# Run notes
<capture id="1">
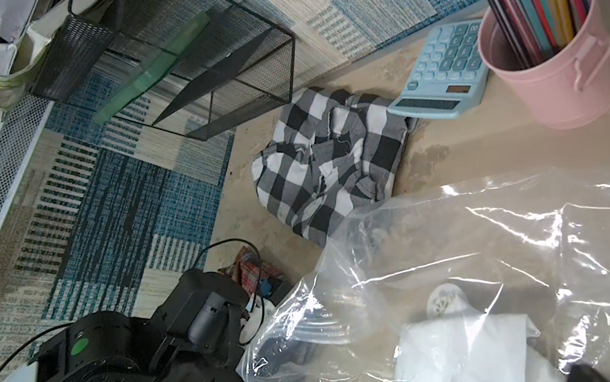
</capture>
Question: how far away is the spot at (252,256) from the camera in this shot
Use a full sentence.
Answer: The spot at (252,256) appears at a camera distance of 0.735 meters.

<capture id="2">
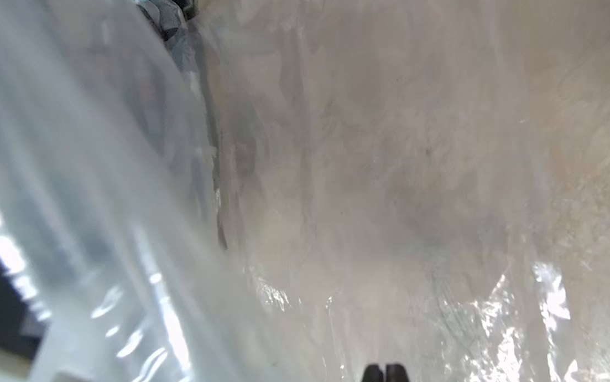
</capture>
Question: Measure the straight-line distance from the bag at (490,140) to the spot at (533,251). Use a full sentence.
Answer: The distance from the bag at (490,140) to the spot at (533,251) is 0.056 meters.

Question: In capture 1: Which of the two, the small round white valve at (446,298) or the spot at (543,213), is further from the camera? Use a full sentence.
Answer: Of the small round white valve at (446,298) and the spot at (543,213), the one farther from the camera is the small round white valve at (446,298).

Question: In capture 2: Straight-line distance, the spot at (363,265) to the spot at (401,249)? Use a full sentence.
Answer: Taking depth into account, the spot at (363,265) and the spot at (401,249) are 0.040 meters apart.

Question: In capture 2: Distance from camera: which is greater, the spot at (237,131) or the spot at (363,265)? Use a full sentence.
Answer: Ranking the spot at (237,131) and the spot at (363,265) by depth, the farther comes out as the spot at (237,131).

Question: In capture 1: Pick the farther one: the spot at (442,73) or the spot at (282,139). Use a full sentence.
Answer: Of the two, the spot at (442,73) and the spot at (282,139), the farther is the spot at (282,139).

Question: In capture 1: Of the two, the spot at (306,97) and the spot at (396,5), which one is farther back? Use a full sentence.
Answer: Of the pair the spot at (306,97) and the spot at (396,5), the one farther out is the spot at (306,97).

